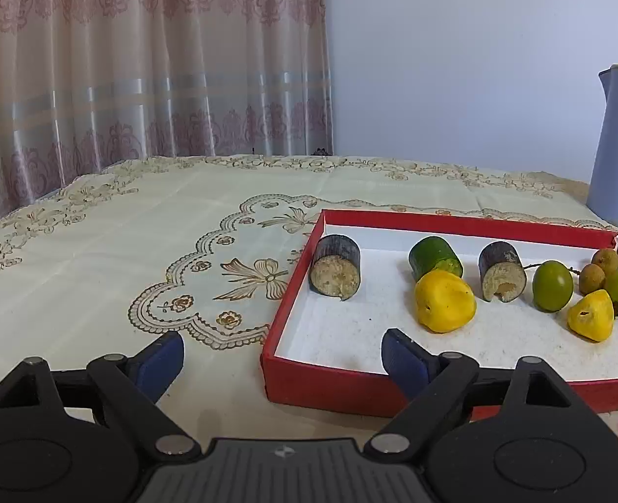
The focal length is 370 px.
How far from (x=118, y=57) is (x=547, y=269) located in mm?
948

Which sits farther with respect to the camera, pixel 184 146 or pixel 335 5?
pixel 335 5

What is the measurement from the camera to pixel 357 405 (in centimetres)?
16.3

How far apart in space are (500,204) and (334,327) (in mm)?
333

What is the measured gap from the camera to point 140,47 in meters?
0.743

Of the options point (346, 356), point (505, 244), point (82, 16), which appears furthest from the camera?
point (82, 16)

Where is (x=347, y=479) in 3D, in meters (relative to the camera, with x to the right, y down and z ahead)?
(0.007, 0.038, 0.052)

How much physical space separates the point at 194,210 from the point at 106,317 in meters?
0.214

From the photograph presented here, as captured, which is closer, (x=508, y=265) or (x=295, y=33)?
(x=508, y=265)

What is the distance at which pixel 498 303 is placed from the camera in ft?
0.801

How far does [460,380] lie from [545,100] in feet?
3.898

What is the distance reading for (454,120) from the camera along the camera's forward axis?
1.096 metres

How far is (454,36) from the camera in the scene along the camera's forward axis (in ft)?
3.177

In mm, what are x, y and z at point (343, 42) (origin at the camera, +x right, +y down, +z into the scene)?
(135, -755, 1183)

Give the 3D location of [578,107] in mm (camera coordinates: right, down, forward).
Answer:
(843, -436, 847)

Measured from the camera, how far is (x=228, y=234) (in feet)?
1.192

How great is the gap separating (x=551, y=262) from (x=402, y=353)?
0.596 feet

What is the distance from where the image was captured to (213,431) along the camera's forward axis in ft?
0.522

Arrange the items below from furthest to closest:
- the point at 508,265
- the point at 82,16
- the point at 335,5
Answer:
1. the point at 335,5
2. the point at 82,16
3. the point at 508,265

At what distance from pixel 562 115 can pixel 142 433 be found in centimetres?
126.2

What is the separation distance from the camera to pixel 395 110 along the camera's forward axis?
1.190 m

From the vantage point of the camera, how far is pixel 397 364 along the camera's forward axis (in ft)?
0.426

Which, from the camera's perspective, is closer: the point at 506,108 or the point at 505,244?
the point at 505,244
